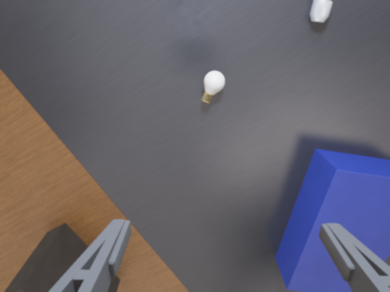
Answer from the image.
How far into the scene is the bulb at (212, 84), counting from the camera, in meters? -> 0.339 m.
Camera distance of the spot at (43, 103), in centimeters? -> 37.3 cm.
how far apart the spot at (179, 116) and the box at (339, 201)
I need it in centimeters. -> 24.4 cm.
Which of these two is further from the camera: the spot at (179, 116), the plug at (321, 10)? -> The spot at (179, 116).
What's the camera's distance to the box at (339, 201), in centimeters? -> 36.1 cm.
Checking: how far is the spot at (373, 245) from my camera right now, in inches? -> 15.4 in.
